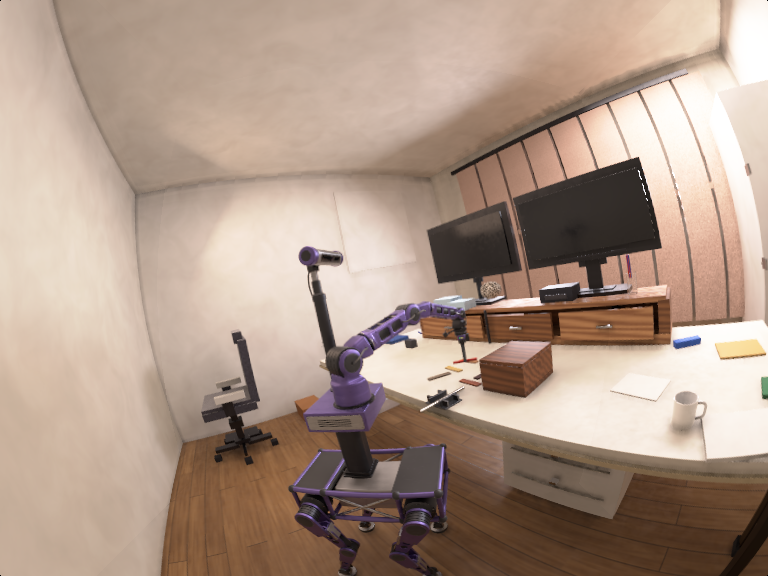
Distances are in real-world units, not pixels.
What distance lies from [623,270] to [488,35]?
2.611m

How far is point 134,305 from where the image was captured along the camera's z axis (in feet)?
7.006

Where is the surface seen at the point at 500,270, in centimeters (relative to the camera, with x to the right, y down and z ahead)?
(88.0, -13.2, 205.8)

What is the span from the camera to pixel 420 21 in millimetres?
1316

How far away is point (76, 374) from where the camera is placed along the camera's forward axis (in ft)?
2.786

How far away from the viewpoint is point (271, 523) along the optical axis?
4.265 feet

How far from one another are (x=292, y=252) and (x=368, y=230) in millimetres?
1139

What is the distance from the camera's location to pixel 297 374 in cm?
331.5

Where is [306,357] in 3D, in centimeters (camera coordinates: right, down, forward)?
(-95.4, 85.6, 340.0)

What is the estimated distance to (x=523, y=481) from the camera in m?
1.196

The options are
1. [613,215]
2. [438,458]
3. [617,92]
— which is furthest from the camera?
[617,92]

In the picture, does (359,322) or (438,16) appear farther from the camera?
(359,322)

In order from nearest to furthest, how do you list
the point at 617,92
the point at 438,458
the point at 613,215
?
the point at 438,458 < the point at 613,215 < the point at 617,92

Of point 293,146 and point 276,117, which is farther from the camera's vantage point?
point 293,146

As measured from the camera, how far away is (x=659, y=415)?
562 millimetres

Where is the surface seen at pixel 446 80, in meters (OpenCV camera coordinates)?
(0.552, -1.833, 2.053)

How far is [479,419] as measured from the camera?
1008mm

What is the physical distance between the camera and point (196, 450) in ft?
7.525

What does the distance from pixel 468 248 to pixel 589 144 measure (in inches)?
83.83

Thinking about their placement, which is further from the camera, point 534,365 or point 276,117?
point 276,117

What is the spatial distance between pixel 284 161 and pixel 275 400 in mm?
2851

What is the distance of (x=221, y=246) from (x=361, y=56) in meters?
2.501

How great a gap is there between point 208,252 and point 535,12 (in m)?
3.846
